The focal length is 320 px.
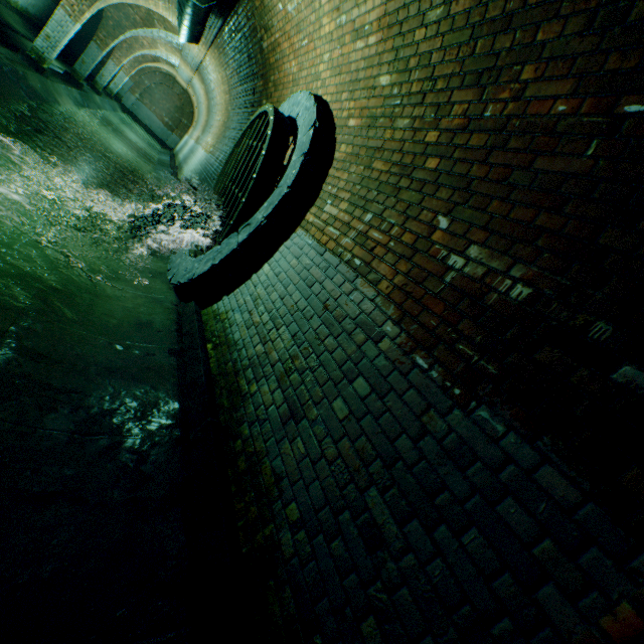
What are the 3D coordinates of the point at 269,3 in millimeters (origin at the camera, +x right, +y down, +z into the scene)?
(-884, -5332, 5391)

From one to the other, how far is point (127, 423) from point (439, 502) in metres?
2.32

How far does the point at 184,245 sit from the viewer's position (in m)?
5.43

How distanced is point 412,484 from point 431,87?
286cm

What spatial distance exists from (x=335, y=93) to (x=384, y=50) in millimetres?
1059

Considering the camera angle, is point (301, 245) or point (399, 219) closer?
point (399, 219)

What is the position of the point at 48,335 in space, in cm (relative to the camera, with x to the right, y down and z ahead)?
(-237, 12, 280)

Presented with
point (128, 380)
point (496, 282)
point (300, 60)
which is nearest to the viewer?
point (496, 282)

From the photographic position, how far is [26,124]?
6.50 m

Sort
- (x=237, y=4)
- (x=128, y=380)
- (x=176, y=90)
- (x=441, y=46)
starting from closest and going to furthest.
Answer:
(x=441, y=46) → (x=128, y=380) → (x=237, y=4) → (x=176, y=90)

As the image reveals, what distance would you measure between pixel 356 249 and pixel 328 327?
73 centimetres

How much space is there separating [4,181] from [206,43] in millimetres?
8983

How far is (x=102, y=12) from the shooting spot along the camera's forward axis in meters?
22.5

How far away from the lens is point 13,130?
5770 mm

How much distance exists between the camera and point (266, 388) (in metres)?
2.51

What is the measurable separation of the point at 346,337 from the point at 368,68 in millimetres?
2986

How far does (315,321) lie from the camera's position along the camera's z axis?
2.54m

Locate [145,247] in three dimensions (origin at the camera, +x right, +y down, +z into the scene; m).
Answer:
(-3.21, -1.36, 5.86)

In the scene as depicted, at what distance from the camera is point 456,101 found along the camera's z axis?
2318mm

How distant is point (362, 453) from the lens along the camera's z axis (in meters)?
1.70

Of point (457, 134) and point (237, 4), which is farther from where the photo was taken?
point (237, 4)

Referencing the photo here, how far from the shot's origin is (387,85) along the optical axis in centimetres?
306
